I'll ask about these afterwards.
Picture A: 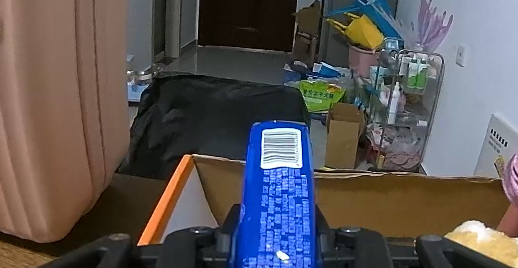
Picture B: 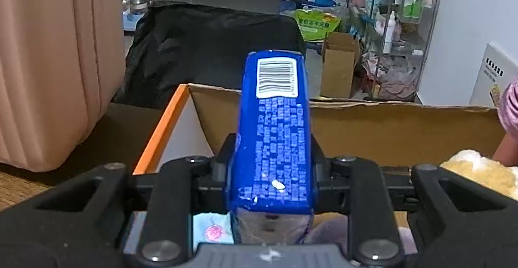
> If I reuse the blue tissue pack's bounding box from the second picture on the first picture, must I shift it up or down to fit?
down
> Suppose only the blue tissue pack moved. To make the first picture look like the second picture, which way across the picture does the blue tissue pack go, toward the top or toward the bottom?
toward the top
